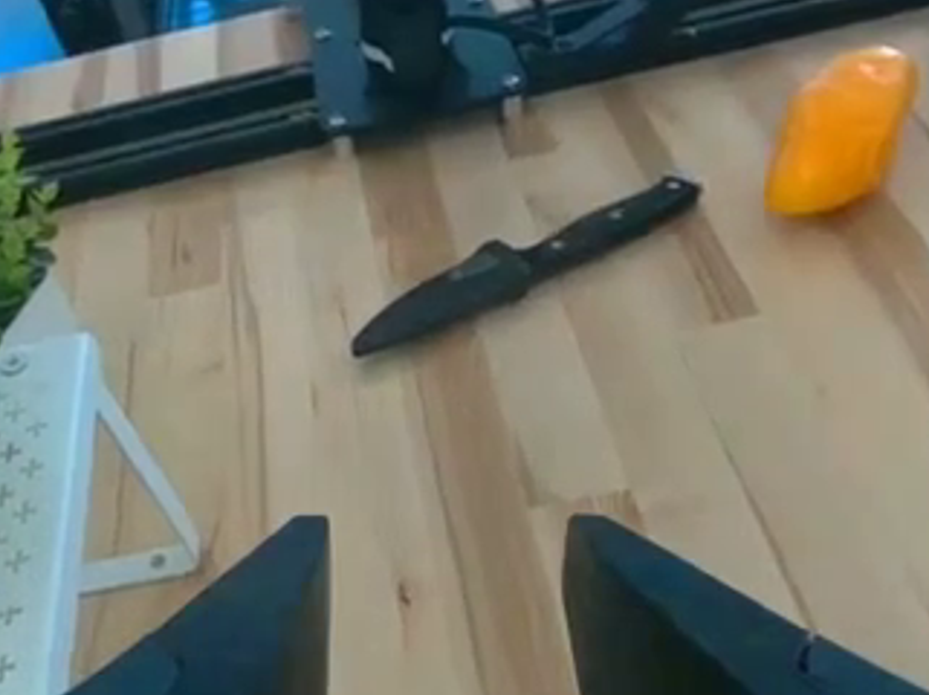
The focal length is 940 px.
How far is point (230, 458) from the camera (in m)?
0.449
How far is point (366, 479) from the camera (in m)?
0.426
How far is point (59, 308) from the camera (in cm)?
46.6
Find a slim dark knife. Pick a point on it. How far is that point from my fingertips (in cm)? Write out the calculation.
Where the fingertips would meet: pixel (463, 557), depth ≈ 11.0 cm
Slim dark knife: pixel (502, 270), depth ≈ 47.2 cm
Forward = object depth − fingertip depth = 47.2 − 11.0 = 36.2 cm
Right of the fingertips ≈ 5.3 cm
Down from the fingertips ≈ -8.1 cm
Straight-line distance = √(forward² + right² + down²) = √(36.2² + 5.3² + (-8.1)²) = 37.5 cm
